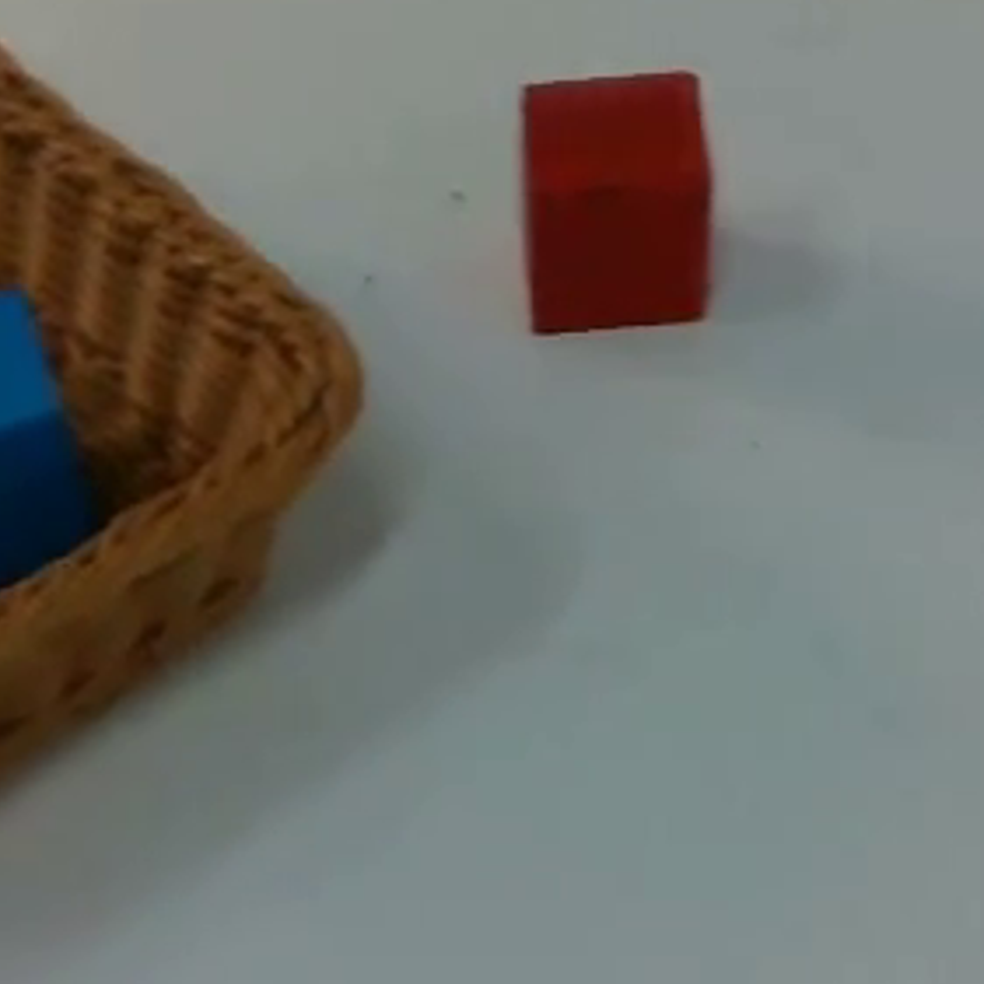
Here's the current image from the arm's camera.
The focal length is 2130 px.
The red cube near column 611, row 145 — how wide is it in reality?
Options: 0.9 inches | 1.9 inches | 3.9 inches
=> 1.9 inches
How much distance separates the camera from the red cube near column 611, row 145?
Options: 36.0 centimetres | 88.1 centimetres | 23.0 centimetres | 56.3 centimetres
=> 56.3 centimetres
